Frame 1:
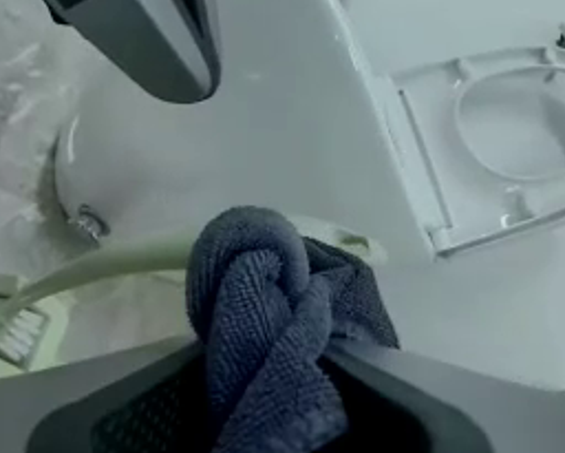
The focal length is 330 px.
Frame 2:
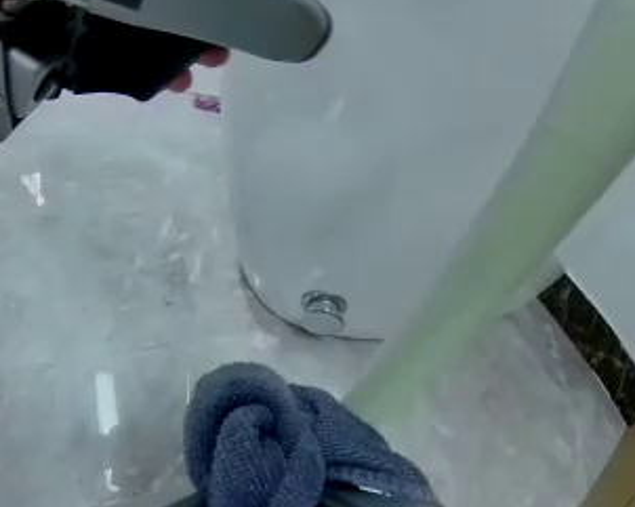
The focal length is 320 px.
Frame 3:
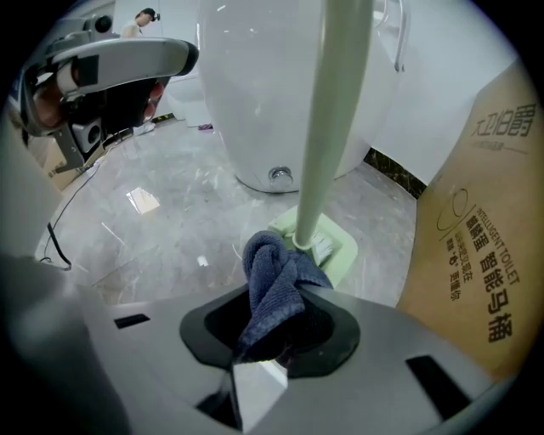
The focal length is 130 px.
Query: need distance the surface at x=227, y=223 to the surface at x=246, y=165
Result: about 0.142 m
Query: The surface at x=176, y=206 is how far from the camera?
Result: about 0.282 m
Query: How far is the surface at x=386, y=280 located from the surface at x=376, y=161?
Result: about 0.691 m
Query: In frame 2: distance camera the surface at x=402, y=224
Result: about 0.286 m
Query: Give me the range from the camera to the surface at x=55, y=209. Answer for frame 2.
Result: about 0.431 m
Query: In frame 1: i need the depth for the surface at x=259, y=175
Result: about 0.294 m
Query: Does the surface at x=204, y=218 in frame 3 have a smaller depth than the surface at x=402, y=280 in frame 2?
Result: yes
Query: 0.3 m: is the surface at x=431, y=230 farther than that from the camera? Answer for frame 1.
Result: yes
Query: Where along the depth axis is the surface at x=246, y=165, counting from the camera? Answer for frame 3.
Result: about 0.286 m
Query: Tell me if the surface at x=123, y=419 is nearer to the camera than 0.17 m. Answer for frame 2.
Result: no
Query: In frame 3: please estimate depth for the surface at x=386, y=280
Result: about 0.206 m
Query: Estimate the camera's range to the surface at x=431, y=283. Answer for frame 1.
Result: about 0.818 m
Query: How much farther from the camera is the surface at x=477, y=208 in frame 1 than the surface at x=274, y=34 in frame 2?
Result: 0.427 m
